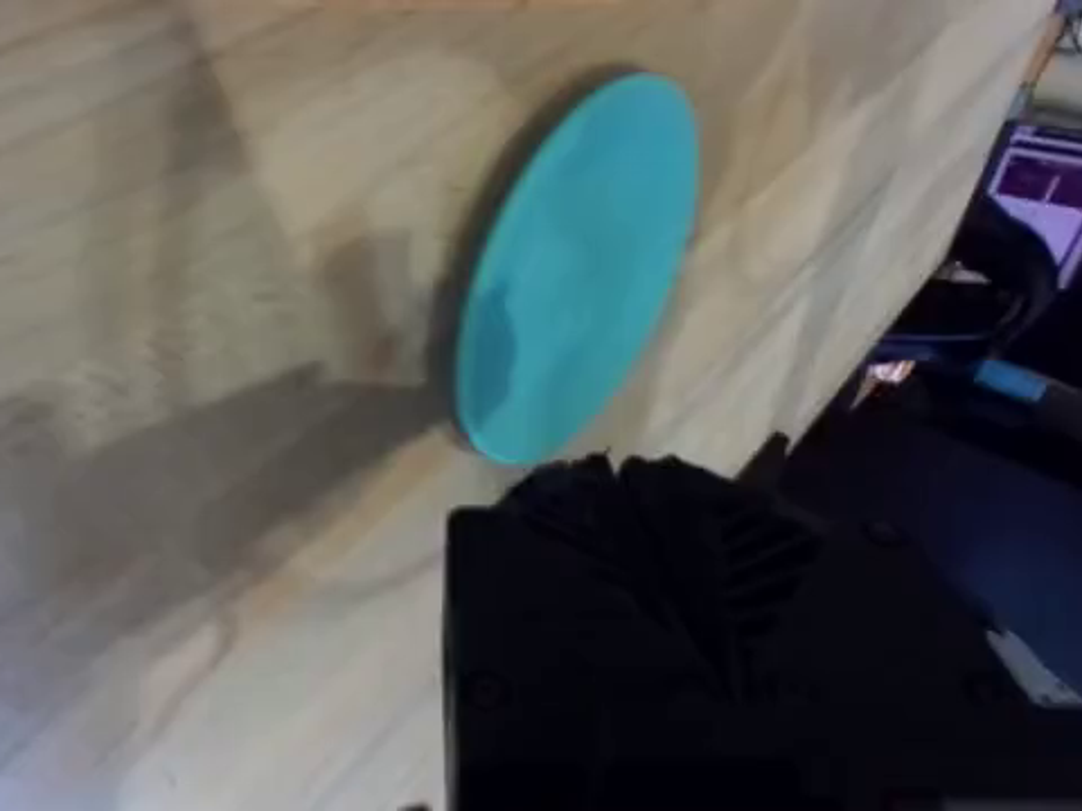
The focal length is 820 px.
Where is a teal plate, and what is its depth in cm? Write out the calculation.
Location: (580, 260)
Edges: (494, 459), (661, 77)
Size in pixels = sqrt((661 - 494)**2 + (459 - 77)**2) = 417 px
Physical size ~ 11.2 cm
Distance = focal length * physical size / size in pixels = 820 * 11.2 / 417 = 22.0 cm
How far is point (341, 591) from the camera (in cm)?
22.1
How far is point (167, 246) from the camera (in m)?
0.13
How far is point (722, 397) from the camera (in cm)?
42.7
